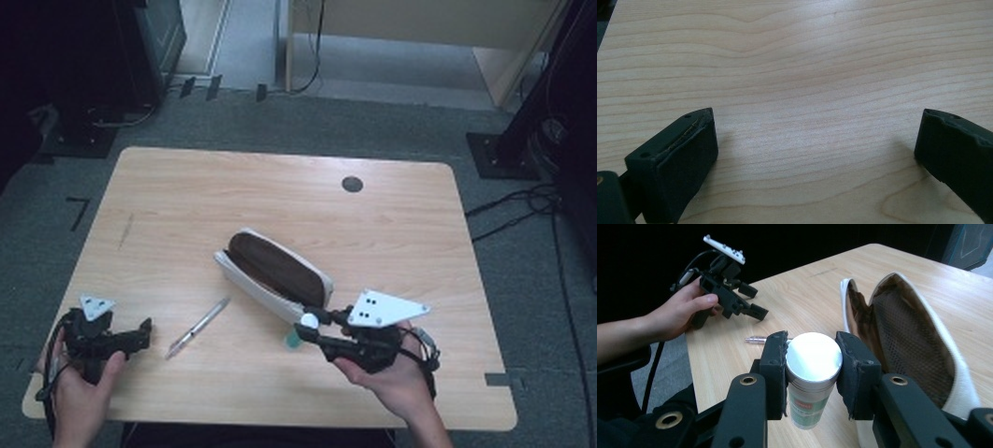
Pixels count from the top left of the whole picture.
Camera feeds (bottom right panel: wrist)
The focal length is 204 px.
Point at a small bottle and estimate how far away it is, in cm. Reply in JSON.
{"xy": [813, 378], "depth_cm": 8.3}
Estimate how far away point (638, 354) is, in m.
0.381
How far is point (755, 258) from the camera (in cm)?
96.9
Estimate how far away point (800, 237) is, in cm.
105.3
